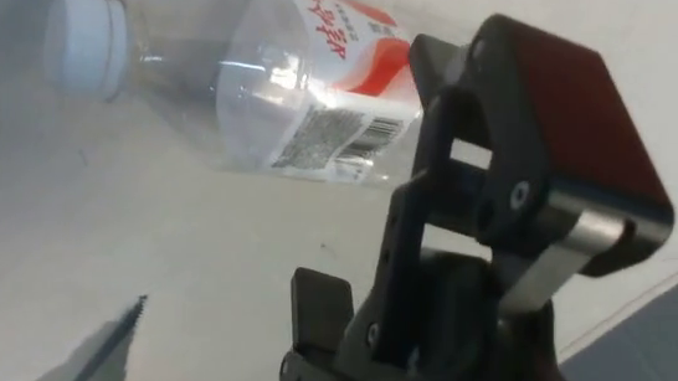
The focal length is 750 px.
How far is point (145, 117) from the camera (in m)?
0.315
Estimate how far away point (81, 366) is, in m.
0.440
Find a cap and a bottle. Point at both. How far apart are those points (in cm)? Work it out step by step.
Cap: pixel (86, 44), depth: about 23.3 cm
Bottle: pixel (284, 76), depth: about 25.1 cm
Offset across the image: about 6.1 cm
Depth offset = 25.1 - 23.3 = 1.8 cm
Distance = sqrt(offset across the image^2 + depth offset^2) = sqrt(6.1^2 + 1.8^2) = 6.4 cm
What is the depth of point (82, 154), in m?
0.320
